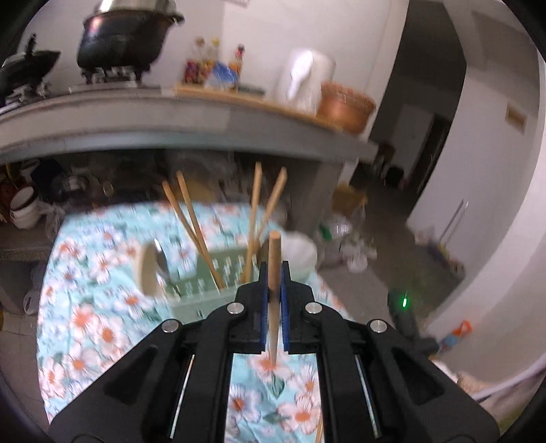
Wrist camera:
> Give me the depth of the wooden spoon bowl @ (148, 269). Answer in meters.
0.175
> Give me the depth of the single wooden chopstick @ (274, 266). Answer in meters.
0.109
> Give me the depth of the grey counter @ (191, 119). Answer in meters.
0.355
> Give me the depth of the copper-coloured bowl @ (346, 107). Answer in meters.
0.589
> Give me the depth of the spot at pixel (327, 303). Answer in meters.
0.380
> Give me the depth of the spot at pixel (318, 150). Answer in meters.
0.588
